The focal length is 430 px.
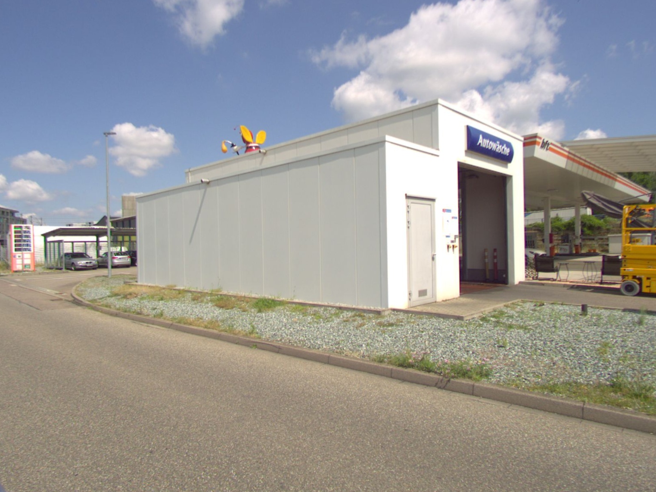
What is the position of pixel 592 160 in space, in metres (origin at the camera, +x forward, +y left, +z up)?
(23.95, -14.20, 4.45)

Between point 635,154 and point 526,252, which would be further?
point 635,154

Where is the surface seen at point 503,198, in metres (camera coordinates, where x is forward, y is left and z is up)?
(14.09, -5.61, 1.48)

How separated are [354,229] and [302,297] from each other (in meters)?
2.11

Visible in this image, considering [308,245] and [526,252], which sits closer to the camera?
[308,245]

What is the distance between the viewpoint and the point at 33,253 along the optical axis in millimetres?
32339

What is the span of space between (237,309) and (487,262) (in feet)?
28.0

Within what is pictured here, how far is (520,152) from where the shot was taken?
1349 centimetres

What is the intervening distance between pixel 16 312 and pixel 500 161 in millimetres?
13949

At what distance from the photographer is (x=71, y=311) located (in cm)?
1154

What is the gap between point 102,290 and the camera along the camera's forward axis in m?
15.9

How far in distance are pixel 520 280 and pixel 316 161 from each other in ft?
25.4

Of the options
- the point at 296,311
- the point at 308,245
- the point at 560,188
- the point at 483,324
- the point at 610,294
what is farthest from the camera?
the point at 560,188

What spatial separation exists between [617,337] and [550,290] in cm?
633

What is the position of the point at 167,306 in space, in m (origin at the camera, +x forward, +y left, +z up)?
(10.97, 4.18, -1.54)

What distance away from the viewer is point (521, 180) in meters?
13.6

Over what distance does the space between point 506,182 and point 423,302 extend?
6.79 m

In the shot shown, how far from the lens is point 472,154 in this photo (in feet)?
36.0

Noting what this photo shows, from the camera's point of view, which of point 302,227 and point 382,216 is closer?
point 382,216

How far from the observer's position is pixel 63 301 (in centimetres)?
1405

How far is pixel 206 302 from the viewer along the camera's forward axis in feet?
36.2

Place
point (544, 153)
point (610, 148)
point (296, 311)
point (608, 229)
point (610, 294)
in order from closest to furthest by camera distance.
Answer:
point (296, 311), point (610, 294), point (544, 153), point (610, 148), point (608, 229)

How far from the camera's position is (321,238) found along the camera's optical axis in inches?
370
